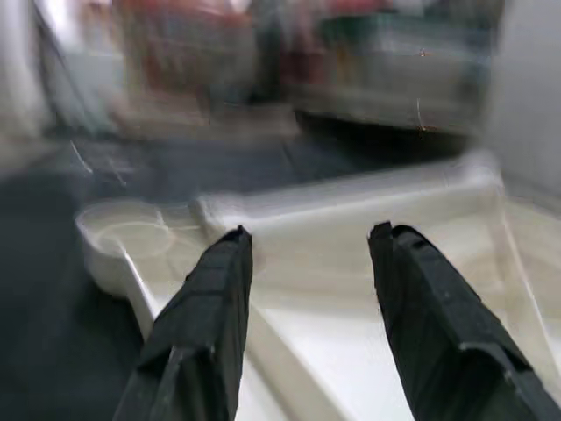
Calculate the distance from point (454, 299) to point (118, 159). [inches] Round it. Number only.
16

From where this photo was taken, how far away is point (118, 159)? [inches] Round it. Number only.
16

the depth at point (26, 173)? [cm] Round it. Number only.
34

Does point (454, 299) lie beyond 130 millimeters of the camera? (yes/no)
no

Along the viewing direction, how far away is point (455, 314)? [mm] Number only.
63

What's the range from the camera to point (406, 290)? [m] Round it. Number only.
0.08

